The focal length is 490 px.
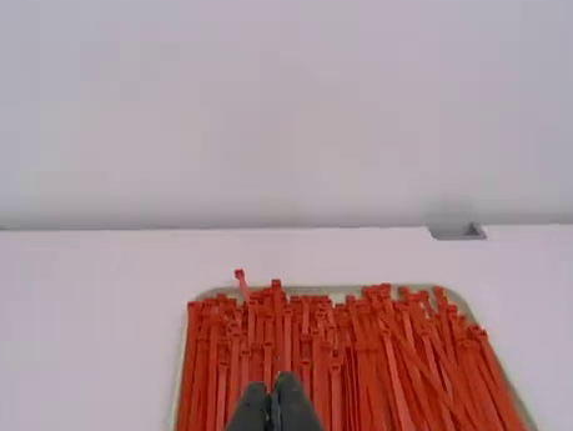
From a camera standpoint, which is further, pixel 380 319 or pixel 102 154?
pixel 102 154

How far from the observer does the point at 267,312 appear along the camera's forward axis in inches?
17.34

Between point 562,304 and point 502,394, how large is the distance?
6.36 inches

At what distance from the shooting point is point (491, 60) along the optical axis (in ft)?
1.784

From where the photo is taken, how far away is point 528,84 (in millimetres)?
560

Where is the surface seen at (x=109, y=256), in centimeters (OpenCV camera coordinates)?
(-19.7, 4.6, 53.2)

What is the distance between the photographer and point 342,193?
607 mm

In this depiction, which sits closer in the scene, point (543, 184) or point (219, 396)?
point (219, 396)

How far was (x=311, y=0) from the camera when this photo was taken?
0.499m

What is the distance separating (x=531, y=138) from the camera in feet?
1.943

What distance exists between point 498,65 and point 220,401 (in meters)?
0.457

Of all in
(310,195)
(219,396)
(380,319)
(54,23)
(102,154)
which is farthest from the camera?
(310,195)

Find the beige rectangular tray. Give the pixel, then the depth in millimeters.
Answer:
(448, 294), 482 millimeters

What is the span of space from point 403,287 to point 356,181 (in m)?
0.164

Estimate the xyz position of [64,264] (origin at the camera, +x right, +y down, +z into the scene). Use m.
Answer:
(-0.241, 0.053, 0.518)

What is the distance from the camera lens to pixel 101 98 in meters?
0.528

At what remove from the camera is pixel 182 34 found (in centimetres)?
50.4

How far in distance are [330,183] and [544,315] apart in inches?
10.64
